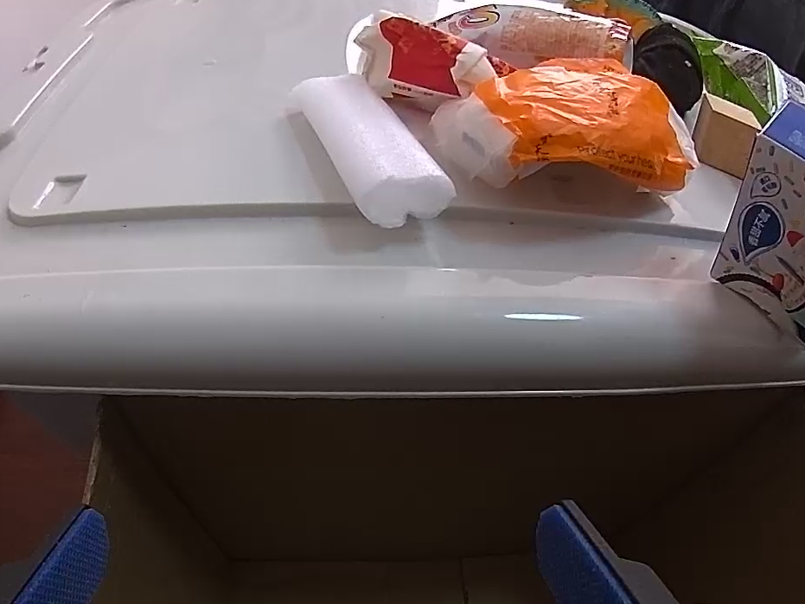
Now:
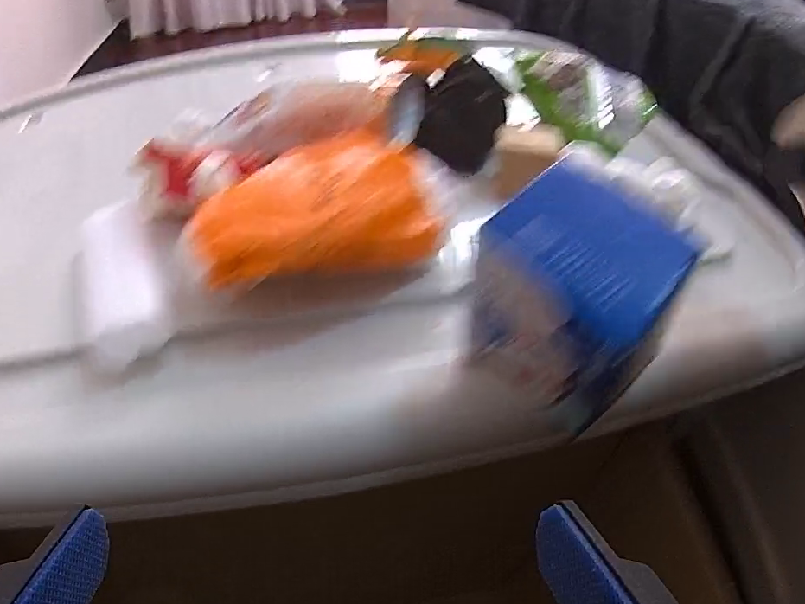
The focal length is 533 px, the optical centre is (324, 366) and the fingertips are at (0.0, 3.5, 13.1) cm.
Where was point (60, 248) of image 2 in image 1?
[258, 111]
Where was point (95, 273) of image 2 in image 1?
[342, 130]
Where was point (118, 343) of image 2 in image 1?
[384, 204]
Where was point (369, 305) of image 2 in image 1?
[621, 222]
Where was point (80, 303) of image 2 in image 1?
[323, 158]
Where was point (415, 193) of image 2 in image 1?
[670, 128]
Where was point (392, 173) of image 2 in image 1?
[657, 103]
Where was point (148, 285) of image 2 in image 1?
[419, 150]
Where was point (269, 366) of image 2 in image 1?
[536, 259]
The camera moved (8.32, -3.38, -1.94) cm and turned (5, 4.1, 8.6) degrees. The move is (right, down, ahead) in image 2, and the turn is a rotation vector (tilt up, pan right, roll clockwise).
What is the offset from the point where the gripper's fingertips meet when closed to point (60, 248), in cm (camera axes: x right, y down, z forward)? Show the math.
Match in image 1: (258, 111)
Lens distortion: too large to triangulate
Depth by eye: about 27.4 cm
Right of the camera: about -15.1 cm
Down from the camera: about -6.8 cm
From the fingertips = (right, down, depth) - fingertips = (-15.1, -6.8, 27.4) - (0.0, 3.5, 13.1) = (-15.1, -10.3, 14.3) cm
Between the fingers? no
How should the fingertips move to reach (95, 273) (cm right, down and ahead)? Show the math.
Match in image 1: (342, 130)
Lens distortion: too large to triangulate
Depth by eye: about 22.5 cm
Right of the camera: about -10.5 cm
Down from the camera: about -4.3 cm
From the fingertips = (right, down, depth) - fingertips = (-10.5, -4.3, 22.5) - (0.0, 3.5, 13.1) = (-10.5, -7.8, 9.4) cm
Between the fingers? no
